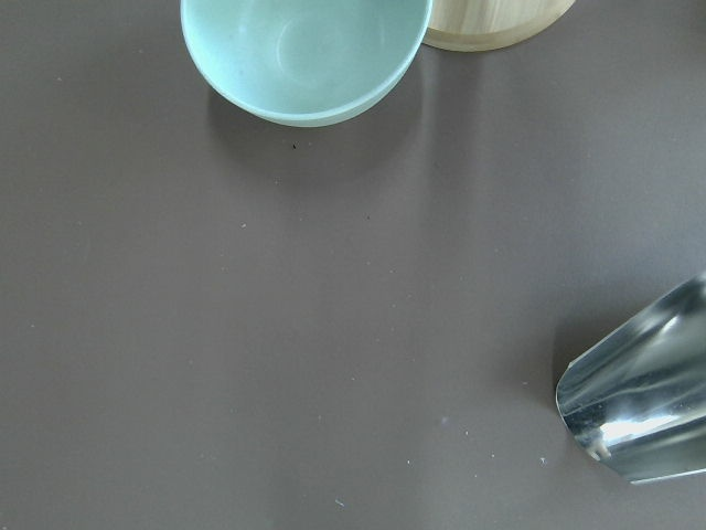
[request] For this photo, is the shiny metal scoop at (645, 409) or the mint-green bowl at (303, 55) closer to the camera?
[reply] shiny metal scoop
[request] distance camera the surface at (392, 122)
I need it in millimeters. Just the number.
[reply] 314
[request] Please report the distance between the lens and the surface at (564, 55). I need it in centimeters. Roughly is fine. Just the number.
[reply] 30
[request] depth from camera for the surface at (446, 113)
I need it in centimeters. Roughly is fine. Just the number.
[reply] 31
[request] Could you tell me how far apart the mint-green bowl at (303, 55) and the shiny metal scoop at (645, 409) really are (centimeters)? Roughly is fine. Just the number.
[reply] 28
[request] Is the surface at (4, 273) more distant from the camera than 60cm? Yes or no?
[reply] no
